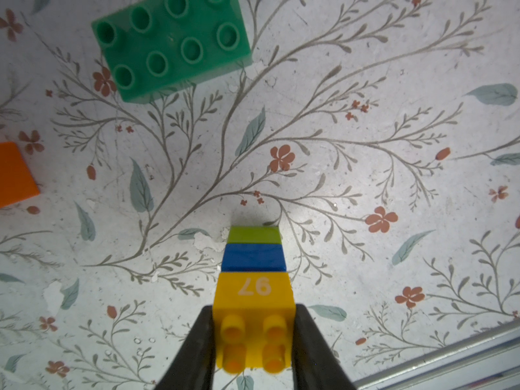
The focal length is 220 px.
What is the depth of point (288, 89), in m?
0.11
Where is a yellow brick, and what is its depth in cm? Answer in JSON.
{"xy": [253, 293], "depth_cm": 8.5}
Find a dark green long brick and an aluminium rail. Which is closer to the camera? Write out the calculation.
Dark green long brick: at (171, 47), depth ≈ 8.8 cm
Aluminium rail: at (502, 354), depth ≈ 16.4 cm
Depths: 8.8 < 16.4
Closer to the camera: dark green long brick
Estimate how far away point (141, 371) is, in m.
0.18
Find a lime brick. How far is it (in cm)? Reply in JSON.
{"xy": [254, 235], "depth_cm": 13.0}
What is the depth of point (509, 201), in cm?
12.9
